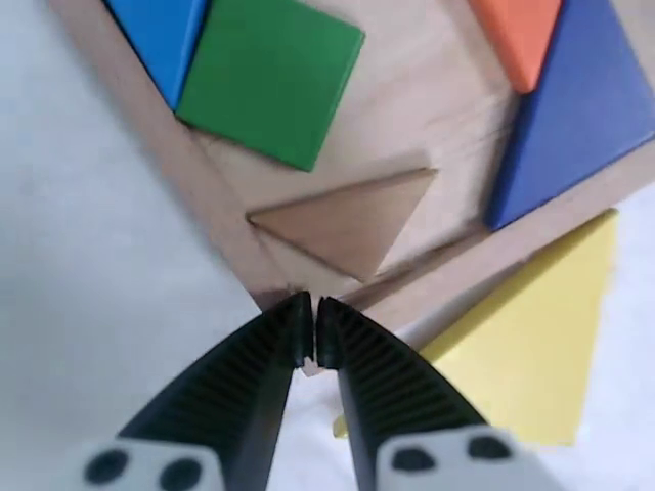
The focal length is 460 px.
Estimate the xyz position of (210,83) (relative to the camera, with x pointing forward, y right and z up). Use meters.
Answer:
(0.111, -0.031, 0.039)

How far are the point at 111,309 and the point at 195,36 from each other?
0.253 feet

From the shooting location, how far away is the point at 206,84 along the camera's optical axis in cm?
11.1

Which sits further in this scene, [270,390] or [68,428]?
[68,428]

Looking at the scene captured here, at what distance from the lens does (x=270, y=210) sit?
123 mm

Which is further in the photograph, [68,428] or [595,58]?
[68,428]

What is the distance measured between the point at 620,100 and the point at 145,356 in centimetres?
14.4

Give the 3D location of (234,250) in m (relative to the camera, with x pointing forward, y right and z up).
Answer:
(0.124, -0.028, -0.001)

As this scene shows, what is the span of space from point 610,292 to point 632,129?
4.4 cm

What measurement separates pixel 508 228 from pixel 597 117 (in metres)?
0.034

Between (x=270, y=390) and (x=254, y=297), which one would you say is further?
(x=254, y=297)

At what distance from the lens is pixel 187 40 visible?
10.9 cm

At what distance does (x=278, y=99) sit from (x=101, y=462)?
0.271 feet

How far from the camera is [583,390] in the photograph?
0.437ft

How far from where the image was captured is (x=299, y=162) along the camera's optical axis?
0.115m

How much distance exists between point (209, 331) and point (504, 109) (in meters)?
0.100

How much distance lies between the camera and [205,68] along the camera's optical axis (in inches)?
4.34

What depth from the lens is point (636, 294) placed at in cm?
13.0

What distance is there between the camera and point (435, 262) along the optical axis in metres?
0.127

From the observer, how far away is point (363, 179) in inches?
4.79

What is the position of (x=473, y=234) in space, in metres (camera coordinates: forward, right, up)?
(0.125, 0.037, 0.003)
